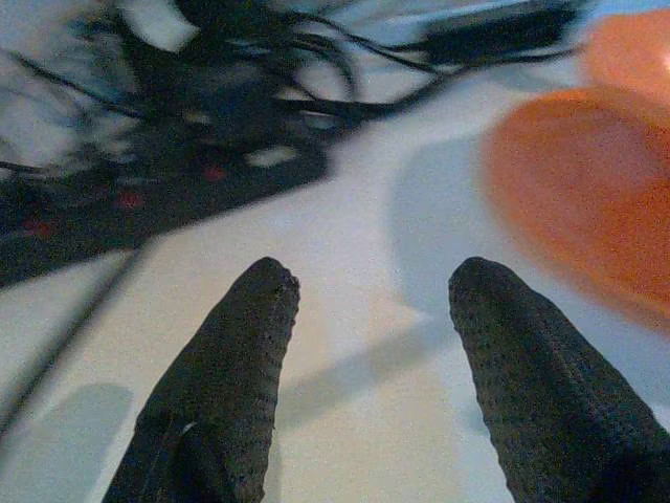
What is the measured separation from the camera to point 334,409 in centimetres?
14.0

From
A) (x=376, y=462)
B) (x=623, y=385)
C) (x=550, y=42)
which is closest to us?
(x=623, y=385)

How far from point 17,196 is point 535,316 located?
0.884 ft

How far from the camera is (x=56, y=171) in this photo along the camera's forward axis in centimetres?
24.1

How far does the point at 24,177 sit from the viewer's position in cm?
23.7

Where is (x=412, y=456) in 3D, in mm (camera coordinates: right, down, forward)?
(21, 59, 123)

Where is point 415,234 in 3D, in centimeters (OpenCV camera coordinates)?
(3.6, -0.9, 20.4)

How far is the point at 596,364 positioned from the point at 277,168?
0.211m

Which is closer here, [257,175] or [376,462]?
[376,462]

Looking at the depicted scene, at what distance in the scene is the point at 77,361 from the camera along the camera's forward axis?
0.570ft

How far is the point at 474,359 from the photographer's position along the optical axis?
0.305 feet

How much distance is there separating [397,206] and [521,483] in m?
0.167

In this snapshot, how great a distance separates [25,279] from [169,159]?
0.331 ft

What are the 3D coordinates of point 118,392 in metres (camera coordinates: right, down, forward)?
(-0.084, 0.053, 0.158)

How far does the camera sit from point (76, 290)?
8.34 inches

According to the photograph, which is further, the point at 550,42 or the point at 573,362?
the point at 550,42

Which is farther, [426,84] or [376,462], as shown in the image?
[426,84]

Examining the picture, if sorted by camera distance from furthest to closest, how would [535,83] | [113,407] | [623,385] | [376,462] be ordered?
[535,83] → [113,407] → [376,462] → [623,385]

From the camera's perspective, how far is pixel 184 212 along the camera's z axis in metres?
0.240

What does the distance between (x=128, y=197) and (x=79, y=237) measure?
3.3cm

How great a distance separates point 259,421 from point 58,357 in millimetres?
149

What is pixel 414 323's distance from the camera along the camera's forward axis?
0.161 m

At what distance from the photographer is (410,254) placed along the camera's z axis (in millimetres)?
193
